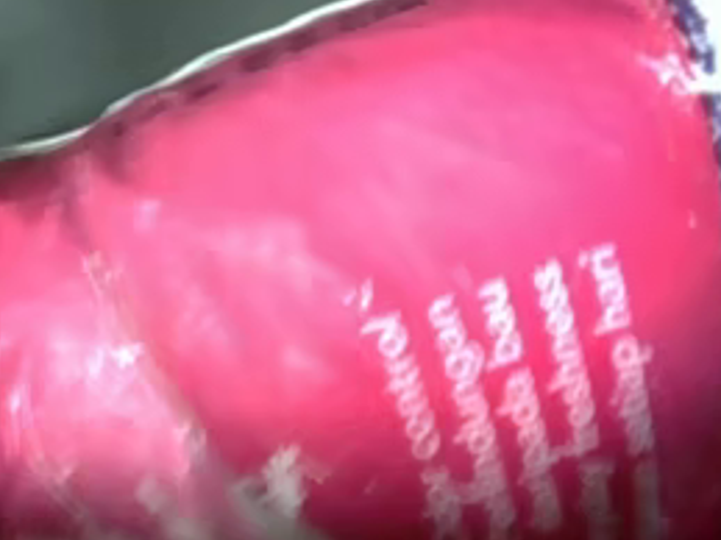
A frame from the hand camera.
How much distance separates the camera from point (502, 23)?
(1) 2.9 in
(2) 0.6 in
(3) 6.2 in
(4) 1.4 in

1

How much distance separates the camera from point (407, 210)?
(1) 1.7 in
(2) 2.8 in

2

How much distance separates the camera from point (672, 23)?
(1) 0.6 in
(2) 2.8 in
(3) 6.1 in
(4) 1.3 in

2

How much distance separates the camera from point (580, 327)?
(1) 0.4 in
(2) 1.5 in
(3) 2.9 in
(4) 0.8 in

3

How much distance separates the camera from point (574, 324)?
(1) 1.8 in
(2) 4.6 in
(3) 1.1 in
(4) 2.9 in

4

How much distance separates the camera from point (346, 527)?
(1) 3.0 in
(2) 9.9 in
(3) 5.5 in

1

